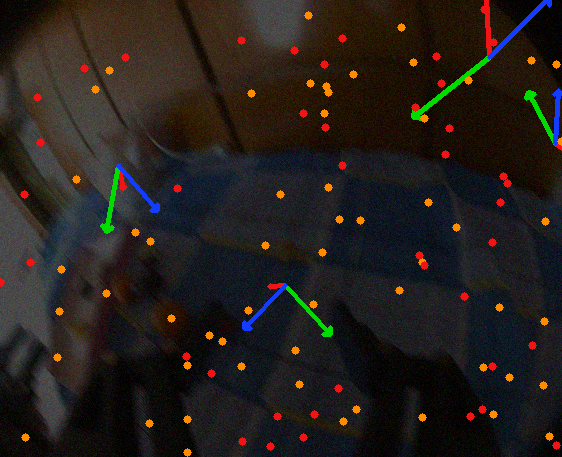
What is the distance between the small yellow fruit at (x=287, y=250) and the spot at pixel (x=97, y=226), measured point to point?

543 mm.

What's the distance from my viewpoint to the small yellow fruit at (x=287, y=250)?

231 mm.

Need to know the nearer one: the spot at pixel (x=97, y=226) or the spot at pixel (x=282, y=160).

The spot at pixel (x=282, y=160).

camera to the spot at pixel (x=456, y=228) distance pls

190 mm.

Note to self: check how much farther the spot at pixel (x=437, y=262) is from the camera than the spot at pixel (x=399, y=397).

143 mm.

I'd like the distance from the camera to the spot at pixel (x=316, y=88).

286 mm.

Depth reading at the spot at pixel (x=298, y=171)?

335 mm.

